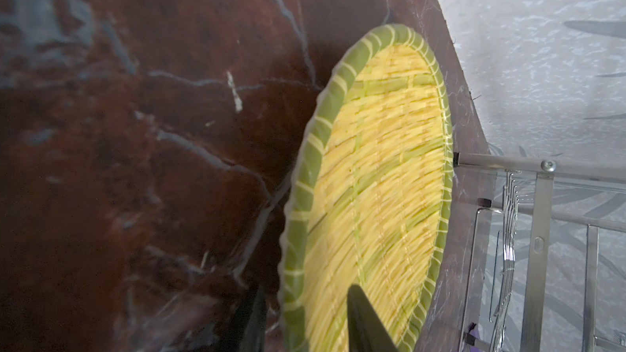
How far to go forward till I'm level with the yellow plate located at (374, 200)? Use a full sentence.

The remaining forward travel before the fingers are even with the yellow plate located at (374, 200) is 5.8 centimeters.

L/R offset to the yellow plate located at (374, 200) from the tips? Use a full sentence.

The TCP must translate sideways to align with the yellow plate located at (374, 200), by 3.8 centimeters right.

